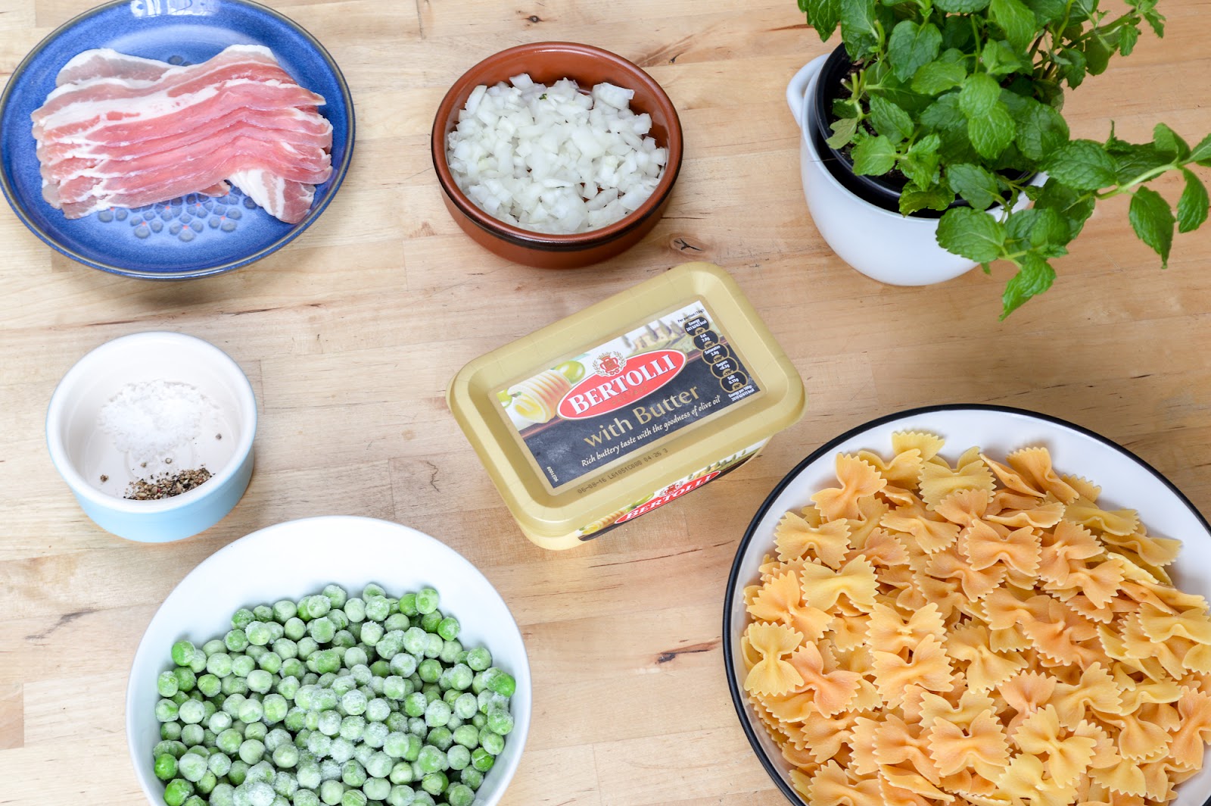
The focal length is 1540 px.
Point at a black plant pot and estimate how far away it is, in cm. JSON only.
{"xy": [845, 161], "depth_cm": 74.5}
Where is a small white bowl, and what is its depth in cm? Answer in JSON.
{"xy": [121, 470], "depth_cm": 75.9}
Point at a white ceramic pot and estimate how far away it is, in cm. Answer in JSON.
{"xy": [869, 221], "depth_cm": 76.6}
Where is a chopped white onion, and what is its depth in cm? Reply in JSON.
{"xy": [555, 155], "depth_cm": 81.3}
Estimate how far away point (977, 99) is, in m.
0.637
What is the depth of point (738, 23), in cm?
88.8
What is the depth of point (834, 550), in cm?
72.9
